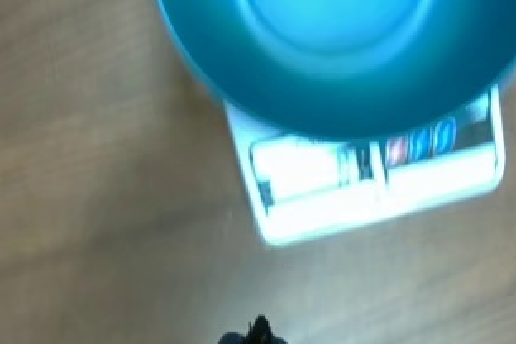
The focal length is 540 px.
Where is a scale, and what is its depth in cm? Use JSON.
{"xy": [329, 187], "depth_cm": 32.0}
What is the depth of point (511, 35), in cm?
23.1
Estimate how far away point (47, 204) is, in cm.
33.4
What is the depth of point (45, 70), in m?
0.32
